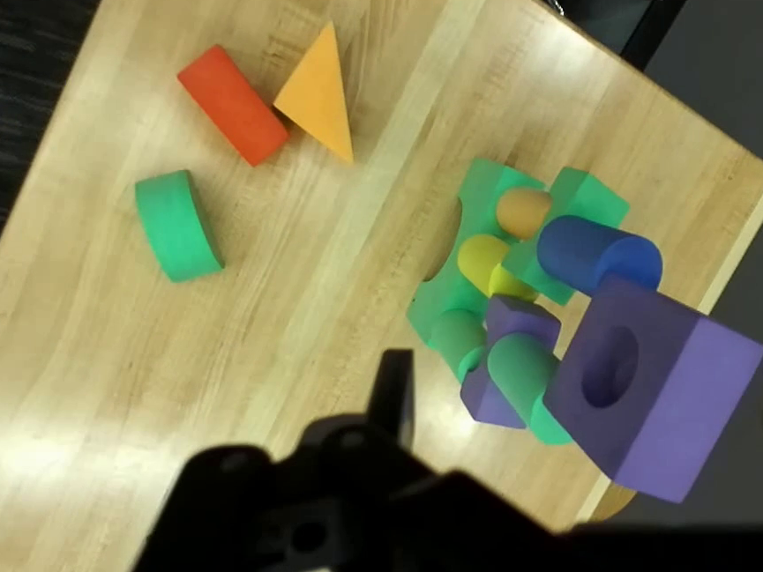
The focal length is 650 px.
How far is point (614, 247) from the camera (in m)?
0.31
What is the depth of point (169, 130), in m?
0.47
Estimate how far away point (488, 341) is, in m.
0.41
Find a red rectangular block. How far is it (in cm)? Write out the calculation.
Position in the image: (213, 80)
Endpoints: (214, 121), (253, 90)
Apparent size = sqrt((253 - 214)^2 + (121 - 90)^2) = 50 px
Physical size ≈ 3.5 cm
Depth = focal length * physical size / apparent size = 650 * 3.5 / 50 = 45.5 cm
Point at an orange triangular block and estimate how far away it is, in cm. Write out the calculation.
Position in the image: (310, 98)
Endpoints: (274, 101), (343, 91)
Apparent size = sqrt((343 - 274)^2 + (101 - 91)^2) = 70 px
Physical size ≈ 4.9 cm
Depth = focal length * physical size / apparent size = 650 * 4.9 / 70 = 45.5 cm
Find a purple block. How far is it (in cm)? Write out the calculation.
Position in the image: (655, 371)
Endpoints: (605, 471), (687, 307)
Apparent size = sqrt((687 - 605)^2 + (471 - 307)^2) = 183 px
Physical size ≈ 7.6 cm
Depth = focal length * physical size / apparent size = 650 * 7.6 / 183 = 27.0 cm
